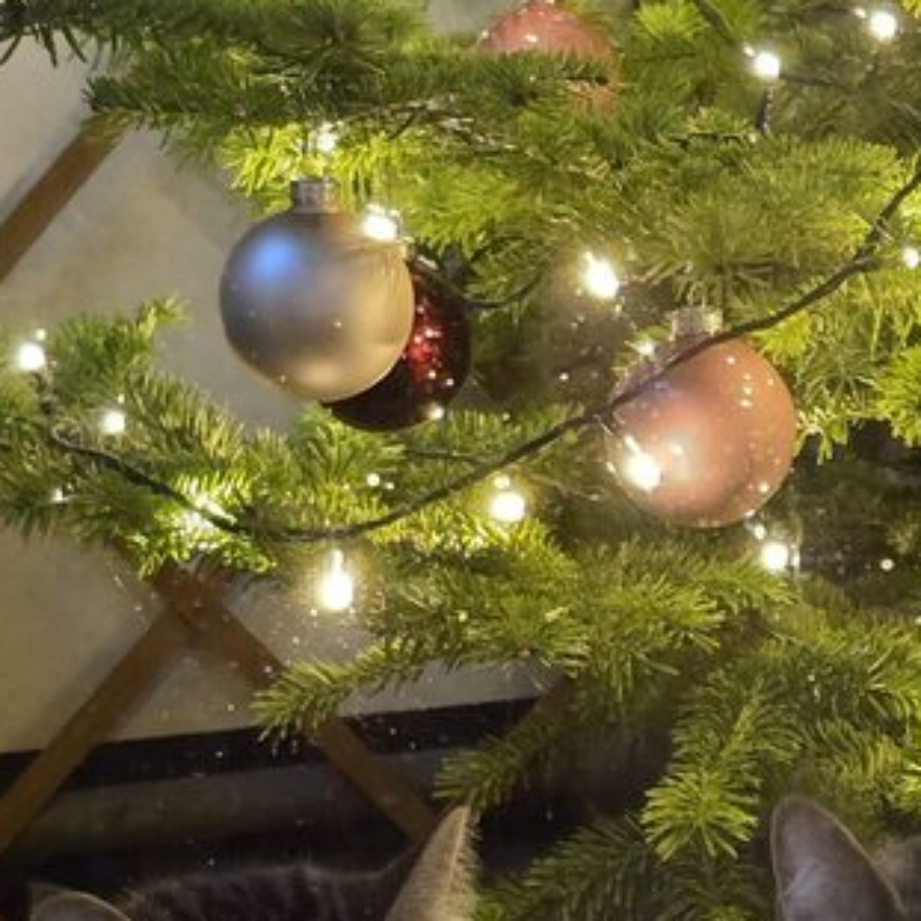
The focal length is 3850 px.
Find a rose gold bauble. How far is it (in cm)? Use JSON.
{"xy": [318, 297], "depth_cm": 117.6}
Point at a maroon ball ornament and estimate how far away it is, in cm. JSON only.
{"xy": [419, 359], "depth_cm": 124.9}
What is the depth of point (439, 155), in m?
1.232
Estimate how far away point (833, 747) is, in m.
1.249
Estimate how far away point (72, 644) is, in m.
1.692
